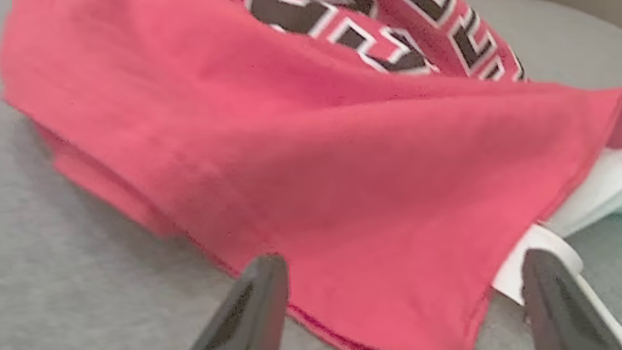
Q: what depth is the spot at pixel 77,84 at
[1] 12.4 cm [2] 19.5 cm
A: 2
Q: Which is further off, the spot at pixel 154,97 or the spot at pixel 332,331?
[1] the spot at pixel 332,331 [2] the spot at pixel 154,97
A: 2
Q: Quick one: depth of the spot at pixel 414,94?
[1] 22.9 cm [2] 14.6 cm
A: 1
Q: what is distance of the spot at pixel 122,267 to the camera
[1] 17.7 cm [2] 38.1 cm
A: 1
